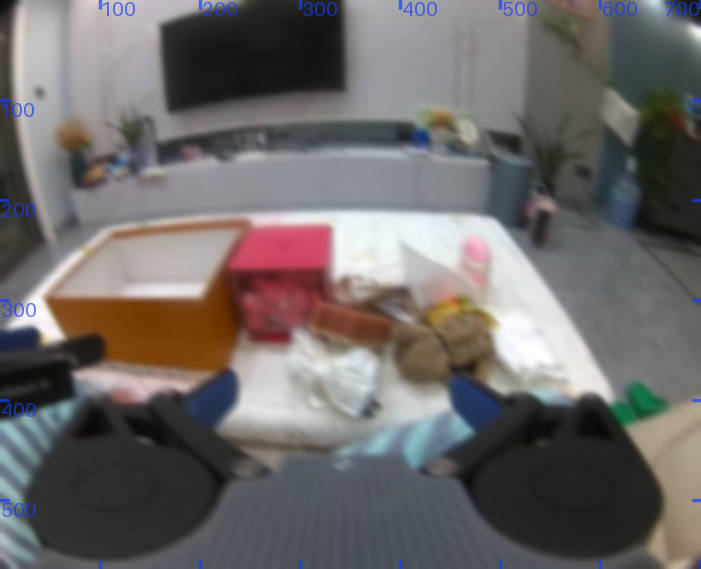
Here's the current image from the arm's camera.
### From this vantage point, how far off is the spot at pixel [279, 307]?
41.3 cm

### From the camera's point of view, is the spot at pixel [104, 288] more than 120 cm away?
no

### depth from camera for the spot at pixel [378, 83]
171.2 cm

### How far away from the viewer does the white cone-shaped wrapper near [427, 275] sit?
43.3 cm

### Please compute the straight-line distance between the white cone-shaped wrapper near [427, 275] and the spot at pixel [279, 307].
19.9 cm

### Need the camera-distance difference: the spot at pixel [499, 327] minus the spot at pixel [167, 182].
-148.6 cm

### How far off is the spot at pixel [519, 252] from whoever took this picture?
63.9 cm

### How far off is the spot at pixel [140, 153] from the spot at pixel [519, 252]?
245.9 cm

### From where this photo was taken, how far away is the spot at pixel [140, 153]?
190.8 cm

